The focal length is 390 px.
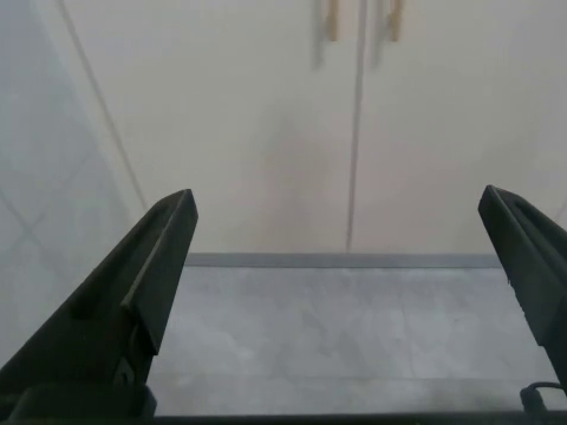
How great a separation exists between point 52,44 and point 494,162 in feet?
2.348

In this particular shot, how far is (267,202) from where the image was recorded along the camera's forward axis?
74.0 centimetres

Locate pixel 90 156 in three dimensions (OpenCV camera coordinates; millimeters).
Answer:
(-319, -93, 658)

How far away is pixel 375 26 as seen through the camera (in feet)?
1.682

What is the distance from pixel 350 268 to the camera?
0.915 m

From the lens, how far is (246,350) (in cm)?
79.6

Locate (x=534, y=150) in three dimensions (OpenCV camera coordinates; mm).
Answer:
(429, -107, 621)

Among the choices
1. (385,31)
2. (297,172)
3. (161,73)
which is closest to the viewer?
(385,31)

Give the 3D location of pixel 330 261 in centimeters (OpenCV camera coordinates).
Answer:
(11.3, 11.7, 91.2)

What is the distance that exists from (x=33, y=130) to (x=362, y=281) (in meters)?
0.685

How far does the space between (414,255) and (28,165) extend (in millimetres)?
707

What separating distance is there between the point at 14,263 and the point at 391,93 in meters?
0.567

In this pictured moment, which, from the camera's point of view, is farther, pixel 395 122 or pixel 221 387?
pixel 221 387

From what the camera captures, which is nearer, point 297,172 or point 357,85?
point 357,85

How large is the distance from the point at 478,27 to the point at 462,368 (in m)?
0.610

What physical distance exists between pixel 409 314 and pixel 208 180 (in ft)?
1.678

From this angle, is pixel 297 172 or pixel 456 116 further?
pixel 297 172

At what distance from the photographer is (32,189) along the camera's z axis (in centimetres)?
53.6

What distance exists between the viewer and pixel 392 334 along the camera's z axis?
79.1cm

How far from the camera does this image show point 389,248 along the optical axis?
0.803 m

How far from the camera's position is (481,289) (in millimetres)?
848

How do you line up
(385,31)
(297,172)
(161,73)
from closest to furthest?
(385,31), (161,73), (297,172)

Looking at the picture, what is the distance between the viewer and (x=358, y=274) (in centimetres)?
89.9
